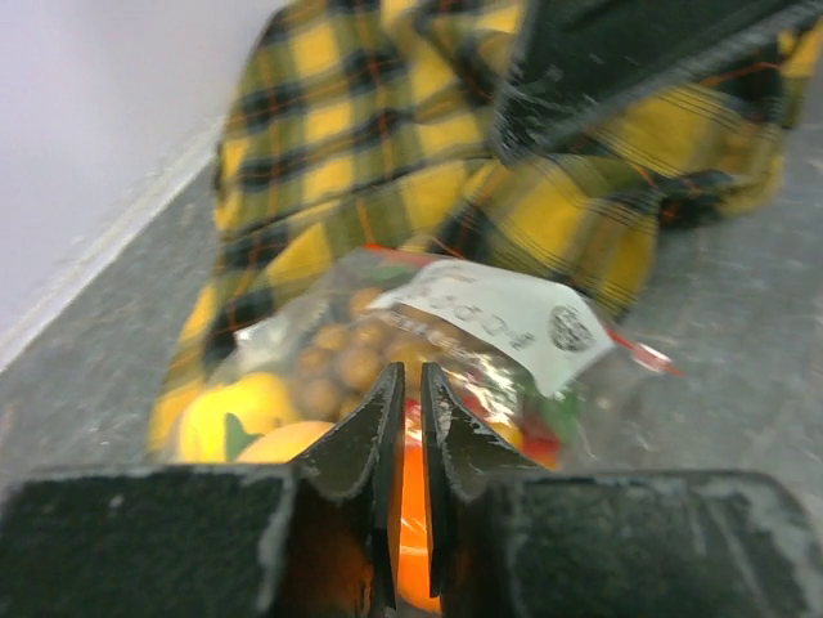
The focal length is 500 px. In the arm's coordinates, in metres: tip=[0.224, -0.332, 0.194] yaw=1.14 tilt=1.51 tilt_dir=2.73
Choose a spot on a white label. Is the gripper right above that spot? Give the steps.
White label: at (533, 318)
Spot straight below the gripper: (520, 513)
Error right in the image: about 0.031 m
Error up in the image: about 0.069 m
Image right, in the arm's axes = (cos(yaw), sin(yaw)) = (cos(1.14), sin(1.14)) = (0.418, 0.909)
Image up, in the arm's axes = (-sin(yaw), cos(yaw)) = (-0.909, 0.418)
Move = error right * image right + error up * image up = 0.031 * (0.418, 0.909) + 0.069 * (-0.909, 0.418) = (-0.050, 0.057) m
Target = tip + move = (0.224, -0.332) + (-0.050, 0.057) = (0.174, -0.275) m
Distance to move = sqrt((-0.050)^2 + 0.057^2) = 0.076 m
Lined up (within 0.02 m)? 0.076 >= 0.02, so no
